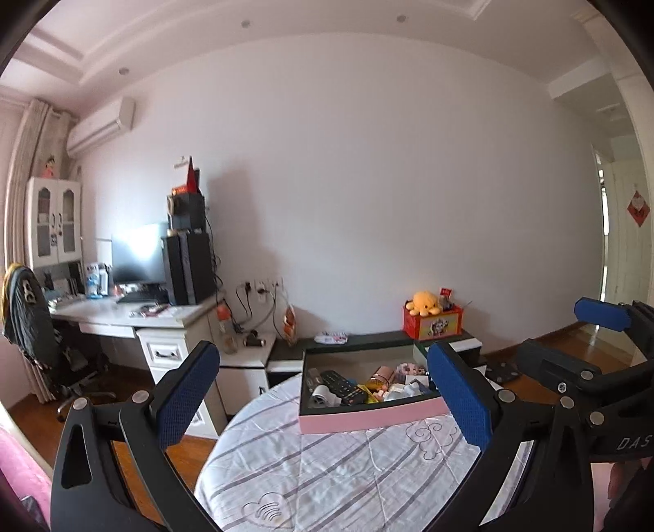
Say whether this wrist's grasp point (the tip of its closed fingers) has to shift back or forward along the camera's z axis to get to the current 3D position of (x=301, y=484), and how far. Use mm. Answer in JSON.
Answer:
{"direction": "forward", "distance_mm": 123}

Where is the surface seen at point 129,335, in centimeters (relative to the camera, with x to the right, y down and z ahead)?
(-94.3, 32.6, 94.7)

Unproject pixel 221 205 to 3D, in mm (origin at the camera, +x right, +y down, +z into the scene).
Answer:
(-613, -393, 1430)

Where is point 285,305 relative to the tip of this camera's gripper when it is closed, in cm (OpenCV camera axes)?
(-21.6, 18.1, 136.6)

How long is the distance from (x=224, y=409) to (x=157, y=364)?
0.468 m

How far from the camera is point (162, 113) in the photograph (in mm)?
1341

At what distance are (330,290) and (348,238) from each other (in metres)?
0.327

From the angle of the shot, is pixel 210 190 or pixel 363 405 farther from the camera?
pixel 210 190

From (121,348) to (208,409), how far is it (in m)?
1.269

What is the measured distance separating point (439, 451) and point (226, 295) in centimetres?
143.1

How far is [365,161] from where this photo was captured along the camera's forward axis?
1.411 meters

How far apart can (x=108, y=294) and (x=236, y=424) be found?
182.9 cm

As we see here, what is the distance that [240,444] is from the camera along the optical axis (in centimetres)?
33.0

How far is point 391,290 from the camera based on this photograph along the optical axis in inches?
59.11

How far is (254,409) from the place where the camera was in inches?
17.11

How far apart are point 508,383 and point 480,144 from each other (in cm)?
170.5

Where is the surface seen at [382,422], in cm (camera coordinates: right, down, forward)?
(10.6, 26.3, 36.7)

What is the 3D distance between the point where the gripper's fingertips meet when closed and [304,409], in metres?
0.304

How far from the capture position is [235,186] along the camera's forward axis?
1419 mm

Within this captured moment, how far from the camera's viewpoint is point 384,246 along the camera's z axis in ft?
4.825

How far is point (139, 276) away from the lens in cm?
132.2

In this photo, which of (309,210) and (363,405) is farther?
(309,210)

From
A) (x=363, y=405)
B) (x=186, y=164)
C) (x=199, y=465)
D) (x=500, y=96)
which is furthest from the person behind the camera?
(x=500, y=96)

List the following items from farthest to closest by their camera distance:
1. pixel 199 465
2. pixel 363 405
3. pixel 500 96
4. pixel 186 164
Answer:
pixel 500 96 > pixel 186 164 > pixel 199 465 > pixel 363 405

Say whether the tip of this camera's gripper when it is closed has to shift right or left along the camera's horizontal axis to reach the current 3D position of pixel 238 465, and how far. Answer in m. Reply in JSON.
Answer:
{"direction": "left", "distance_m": 0.126}

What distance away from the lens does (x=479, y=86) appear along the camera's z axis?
1.317 meters

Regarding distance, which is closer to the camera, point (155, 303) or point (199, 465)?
point (199, 465)
